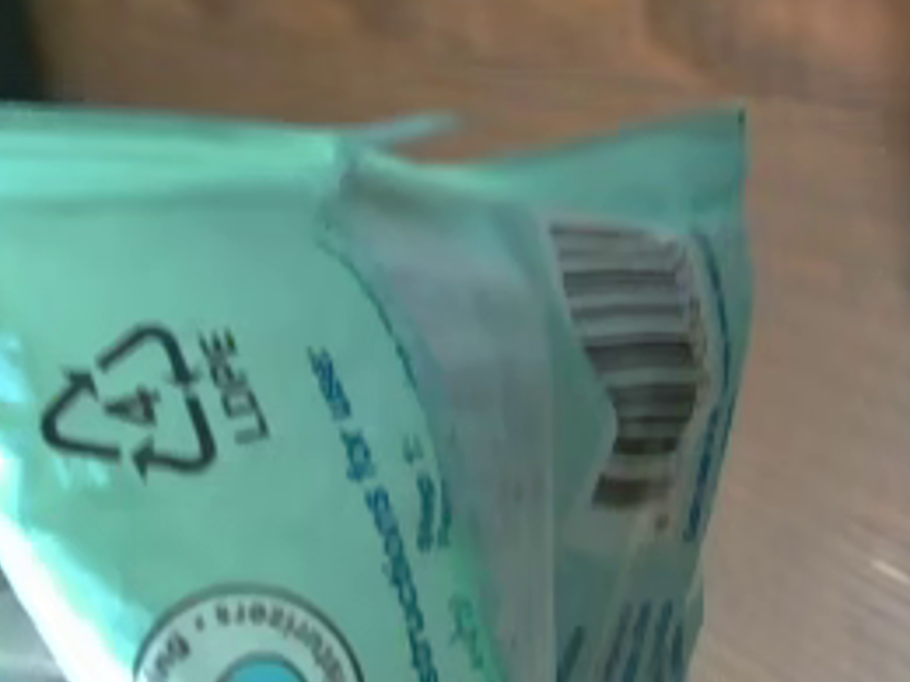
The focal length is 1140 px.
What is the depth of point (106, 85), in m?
0.346
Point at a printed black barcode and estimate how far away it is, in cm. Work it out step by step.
Pixel: (624, 267)
Opposite edges: (618, 225), (664, 494)
Span in pixels = √((664 − 618)² + (494 − 225)²) = 273 px
True span ≈ 2.3 cm
Distance = focal length × true span / span in pixels = 1140 × 2.3 / 273 = 9.6 cm
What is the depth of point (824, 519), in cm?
14.0
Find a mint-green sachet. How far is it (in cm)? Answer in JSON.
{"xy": [313, 382], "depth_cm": 6.8}
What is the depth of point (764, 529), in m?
0.149
